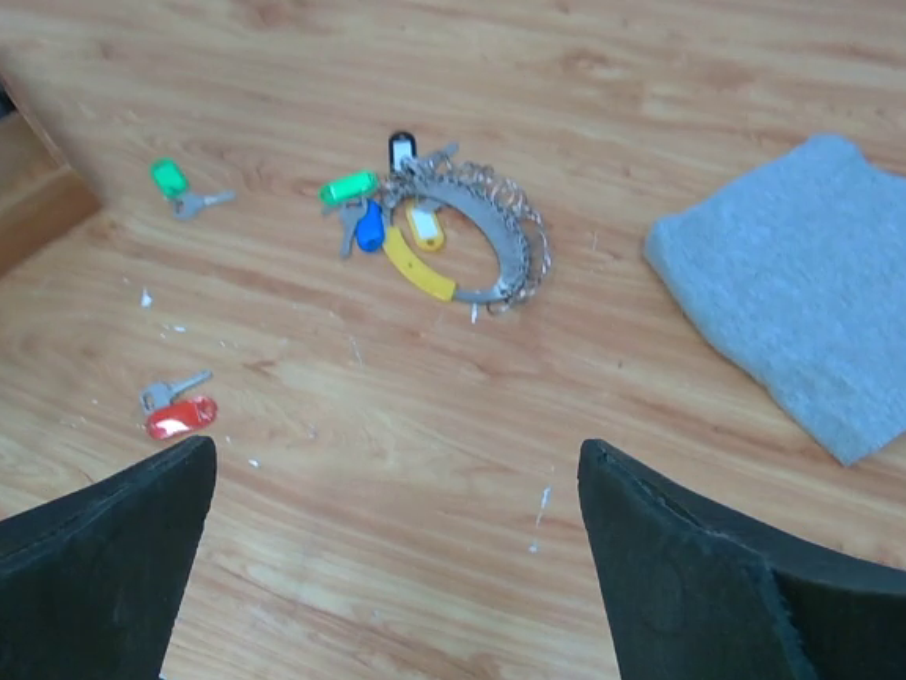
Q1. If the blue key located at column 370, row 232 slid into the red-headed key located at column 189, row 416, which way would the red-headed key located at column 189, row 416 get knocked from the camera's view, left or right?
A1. left

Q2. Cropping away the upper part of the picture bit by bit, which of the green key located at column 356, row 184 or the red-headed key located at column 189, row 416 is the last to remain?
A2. the red-headed key

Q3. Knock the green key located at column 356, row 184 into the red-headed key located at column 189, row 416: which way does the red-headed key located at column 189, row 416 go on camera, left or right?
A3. left

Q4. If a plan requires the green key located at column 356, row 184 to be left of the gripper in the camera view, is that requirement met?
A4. yes

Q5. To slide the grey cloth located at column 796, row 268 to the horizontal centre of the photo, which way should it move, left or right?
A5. left

